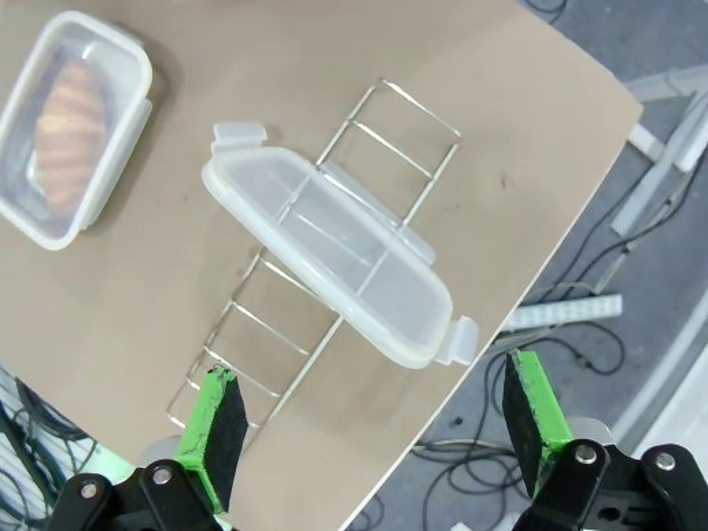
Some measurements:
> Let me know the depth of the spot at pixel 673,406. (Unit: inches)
57.1 inches
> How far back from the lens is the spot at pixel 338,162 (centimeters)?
42.8 centimeters
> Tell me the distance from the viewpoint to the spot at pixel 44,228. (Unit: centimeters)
43.6 centimeters
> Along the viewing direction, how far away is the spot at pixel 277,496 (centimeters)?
48.4 centimeters
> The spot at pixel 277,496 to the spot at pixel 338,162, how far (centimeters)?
34.4 centimeters
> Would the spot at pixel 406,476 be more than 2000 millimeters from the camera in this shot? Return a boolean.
false
